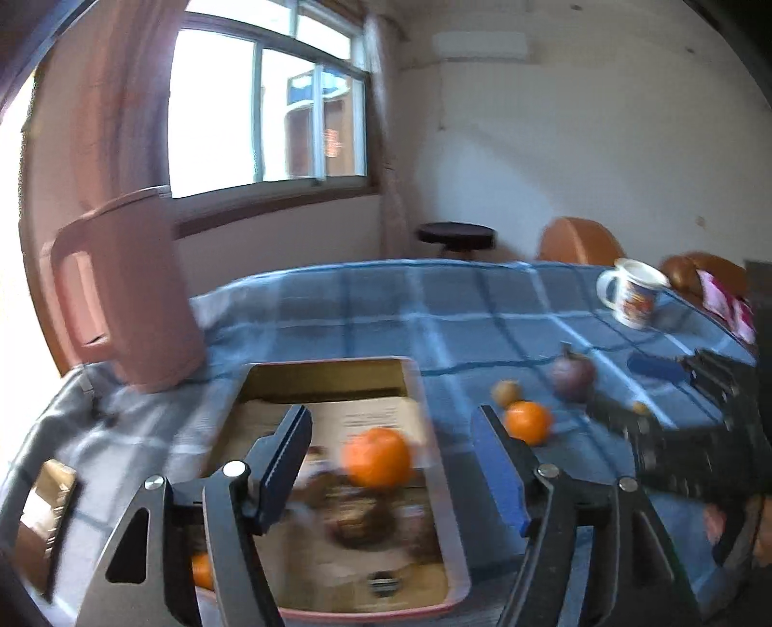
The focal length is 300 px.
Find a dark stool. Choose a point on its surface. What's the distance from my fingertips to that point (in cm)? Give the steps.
Where the fingertips would meet: at (388, 409), depth ≈ 13.1 cm
Dark stool: at (459, 238), depth ≈ 200.0 cm
Ahead = object depth - fingertip depth = 200.0 - 13.1 = 186.9 cm
Right of the fingertips ≈ 50.5 cm
Down from the fingertips ≈ -70.5 cm
Total distance = √(ahead² + right² + down²) = √(186.9² + 50.5² + (-70.5)²) = 206.0 cm
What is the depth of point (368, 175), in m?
2.142
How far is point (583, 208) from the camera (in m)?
1.904
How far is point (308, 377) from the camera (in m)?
0.256
